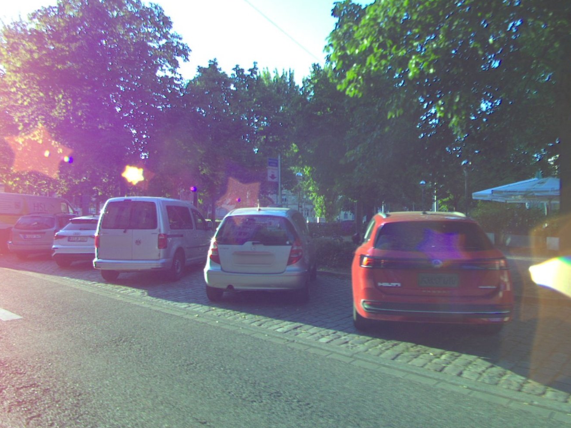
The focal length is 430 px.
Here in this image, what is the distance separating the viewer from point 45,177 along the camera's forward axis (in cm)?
2059

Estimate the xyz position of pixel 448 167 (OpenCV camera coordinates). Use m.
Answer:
(3.72, -1.03, 9.89)

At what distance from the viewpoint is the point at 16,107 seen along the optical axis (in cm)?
2313

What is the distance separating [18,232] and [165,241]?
747 centimetres

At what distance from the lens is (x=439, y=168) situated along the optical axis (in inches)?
357

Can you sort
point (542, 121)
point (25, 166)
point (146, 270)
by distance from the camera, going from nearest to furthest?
point (146, 270) < point (542, 121) < point (25, 166)

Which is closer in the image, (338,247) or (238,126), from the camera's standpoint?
(338,247)

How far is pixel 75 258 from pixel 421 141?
29.9ft

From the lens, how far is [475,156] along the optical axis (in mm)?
10983

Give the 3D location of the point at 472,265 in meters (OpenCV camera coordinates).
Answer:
(1.89, 0.51, 4.39)

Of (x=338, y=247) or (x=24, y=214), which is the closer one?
(x=338, y=247)

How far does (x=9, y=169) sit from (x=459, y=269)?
21.4 meters

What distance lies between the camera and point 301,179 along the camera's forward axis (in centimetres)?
2510

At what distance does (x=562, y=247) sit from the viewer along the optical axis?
7.77 metres

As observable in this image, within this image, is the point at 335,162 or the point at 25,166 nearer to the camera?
the point at 335,162

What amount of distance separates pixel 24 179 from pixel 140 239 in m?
19.7

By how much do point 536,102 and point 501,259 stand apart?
22.5ft

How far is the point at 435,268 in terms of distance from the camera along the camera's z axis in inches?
177

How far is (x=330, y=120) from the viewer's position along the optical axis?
16.2 m

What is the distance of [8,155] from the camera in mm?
20879

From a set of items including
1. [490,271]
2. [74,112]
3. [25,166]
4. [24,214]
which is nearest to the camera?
[490,271]

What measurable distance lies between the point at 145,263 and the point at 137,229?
0.70 m

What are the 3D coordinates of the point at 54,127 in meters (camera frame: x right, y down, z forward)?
(-8.20, -2.97, 15.25)
